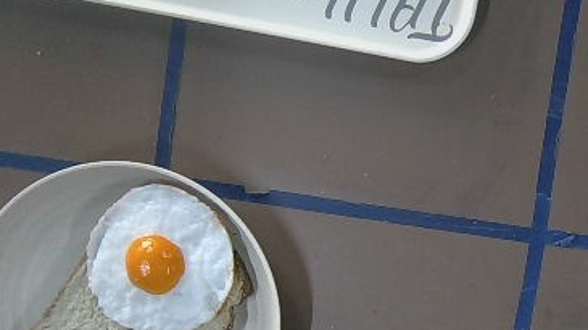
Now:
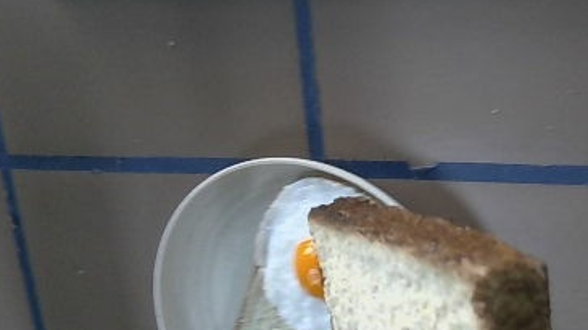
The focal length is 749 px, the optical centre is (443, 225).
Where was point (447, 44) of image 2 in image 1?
[295, 99]
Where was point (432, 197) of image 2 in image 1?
[259, 217]
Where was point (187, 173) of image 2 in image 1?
[23, 169]
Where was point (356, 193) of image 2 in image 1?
[201, 202]
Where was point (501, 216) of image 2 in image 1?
[316, 239]
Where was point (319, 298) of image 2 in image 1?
[145, 290]
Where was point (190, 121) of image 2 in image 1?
[39, 122]
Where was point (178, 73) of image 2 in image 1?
[37, 77]
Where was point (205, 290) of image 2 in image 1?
[17, 278]
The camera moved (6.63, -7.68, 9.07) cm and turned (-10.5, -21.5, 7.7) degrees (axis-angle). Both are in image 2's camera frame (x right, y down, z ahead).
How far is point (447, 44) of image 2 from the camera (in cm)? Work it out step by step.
Match in image 1: (295, 99)
Lens distortion: small
Without the rotation = (295, 99) rotated by (10.5, 21.5, -7.7) degrees = (553, -45)
Disparity in x = 553 - 447 = 106 px
Pixels from centre = 553 - 443 = 110 px
Depth = (focal length * move right - pixels from centre * move ahead) / disparity = (749 * 6.63 - 110 * 9.07) / 106 = (4965.87 - 997.7) / 106 = 3968.17 / 106 = 37.4 cm
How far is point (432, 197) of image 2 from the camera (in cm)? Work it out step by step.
Match in image 1: (259, 217)
Lens distortion: small
Without the rotation = (259, 217) rotated by (10.5, 21.5, -7.7) degrees = (535, 84)
Disparity in y = 84 - 197 = -113 px
Pixels from centre = 84 - 225 = -141 px
Depth = (focal length * move down - pixels from centre * move ahead) / disparity = (749 * (-7.68) - (-141) * 9.07) / (-113) = (-5752.32 - (-1278.87)) / (-113) = -4473.45 / (-113) = 39.6 cm
